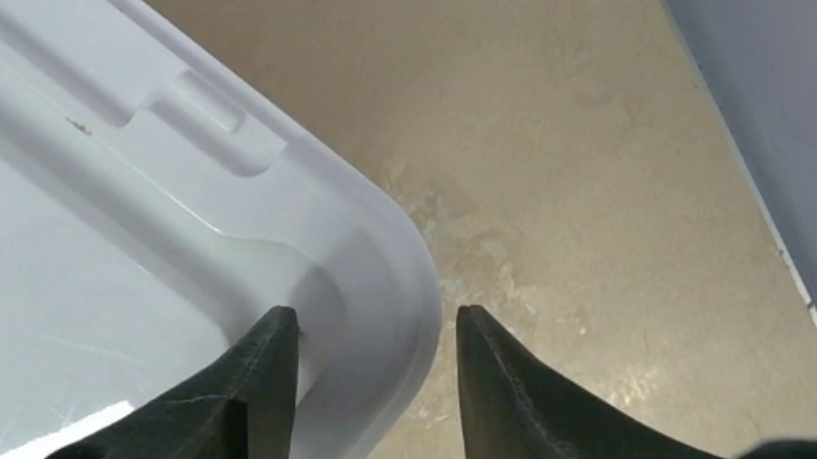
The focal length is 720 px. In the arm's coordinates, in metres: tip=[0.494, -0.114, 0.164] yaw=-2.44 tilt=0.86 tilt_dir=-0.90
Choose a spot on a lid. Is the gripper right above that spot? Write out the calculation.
Lid: at (5, 209)
Going straight down, the gripper lands at: (376, 318)
Error right in the picture ≈ -0.074 m
Error up in the picture ≈ 0.023 m
Picture right, in the arm's axes = (cos(yaw), sin(yaw)) = (cos(-2.44), sin(-2.44)) = (-0.764, -0.645)
Picture up, in the arm's axes = (-sin(yaw), cos(yaw)) = (0.645, -0.764)
Move = error right · picture right + error up · picture up = -0.074 · (-0.764, -0.645) + 0.023 · (0.645, -0.764) = (0.071, 0.030) m
New position = tip + move = (0.494, -0.114) + (0.071, 0.030) = (0.565, -0.084) m
Length of the move = √(0.071² + 0.030²) = 0.077 m
Lined up (within 0.02 m)? 0.077 ≥ 0.02, so no
